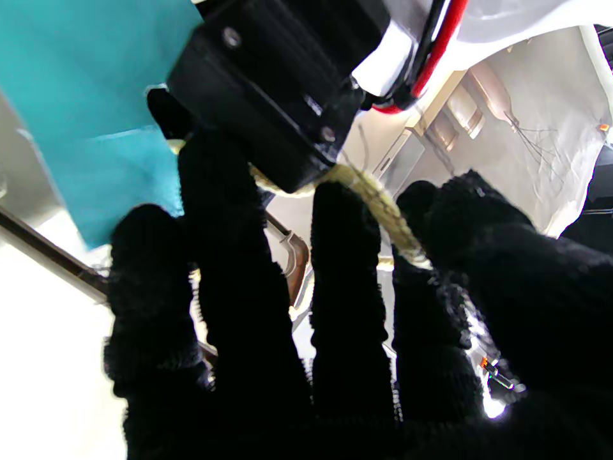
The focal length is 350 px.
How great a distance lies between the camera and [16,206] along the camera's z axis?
0.631 ft

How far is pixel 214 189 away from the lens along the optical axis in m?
0.086

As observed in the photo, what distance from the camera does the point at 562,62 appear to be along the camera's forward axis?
884 mm

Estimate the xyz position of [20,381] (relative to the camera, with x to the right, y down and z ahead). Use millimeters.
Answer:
(-311, 165, 381)

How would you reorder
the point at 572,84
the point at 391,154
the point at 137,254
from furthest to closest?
the point at 572,84
the point at 391,154
the point at 137,254

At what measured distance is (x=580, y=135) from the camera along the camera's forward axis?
92.9cm

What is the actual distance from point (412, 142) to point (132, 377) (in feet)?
2.155

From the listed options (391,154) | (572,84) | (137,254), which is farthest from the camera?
(572,84)

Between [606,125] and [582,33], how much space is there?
27.9 centimetres

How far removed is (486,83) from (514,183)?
0.764 feet

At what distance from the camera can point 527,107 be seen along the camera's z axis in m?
0.820

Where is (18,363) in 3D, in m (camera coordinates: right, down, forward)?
(-0.308, 0.144, 0.377)

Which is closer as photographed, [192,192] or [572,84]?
[192,192]

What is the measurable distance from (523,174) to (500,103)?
0.174 metres

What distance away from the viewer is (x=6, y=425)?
38.5cm

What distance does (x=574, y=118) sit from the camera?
91.6 cm

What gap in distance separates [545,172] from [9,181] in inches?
39.55

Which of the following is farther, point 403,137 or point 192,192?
point 403,137

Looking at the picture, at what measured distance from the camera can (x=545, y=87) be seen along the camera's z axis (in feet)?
2.807

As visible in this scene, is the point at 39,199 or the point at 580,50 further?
the point at 580,50

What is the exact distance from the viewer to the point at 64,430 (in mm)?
419

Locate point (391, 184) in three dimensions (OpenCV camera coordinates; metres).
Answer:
(0.160, -0.083, 0.647)

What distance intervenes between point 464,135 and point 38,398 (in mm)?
812
